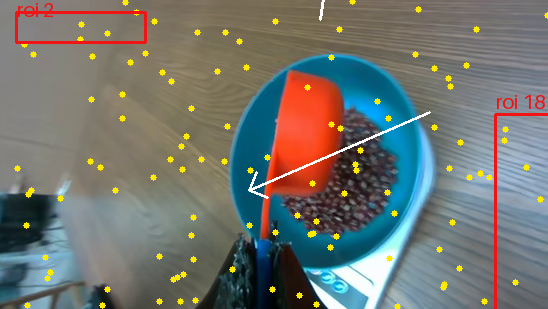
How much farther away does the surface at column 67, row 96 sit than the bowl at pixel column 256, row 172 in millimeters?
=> 477mm.
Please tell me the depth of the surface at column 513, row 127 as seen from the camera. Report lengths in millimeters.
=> 227mm.
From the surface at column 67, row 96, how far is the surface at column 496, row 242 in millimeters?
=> 954mm.
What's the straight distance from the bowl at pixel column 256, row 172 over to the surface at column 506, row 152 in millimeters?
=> 216mm.
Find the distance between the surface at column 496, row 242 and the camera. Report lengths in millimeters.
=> 220mm.
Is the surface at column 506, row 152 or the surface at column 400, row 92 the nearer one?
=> The surface at column 400, row 92.
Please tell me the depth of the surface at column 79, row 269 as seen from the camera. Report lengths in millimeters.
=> 675mm.
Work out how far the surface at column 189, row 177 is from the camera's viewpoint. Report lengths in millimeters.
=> 471mm.
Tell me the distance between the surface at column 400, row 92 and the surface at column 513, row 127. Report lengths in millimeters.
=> 123mm.
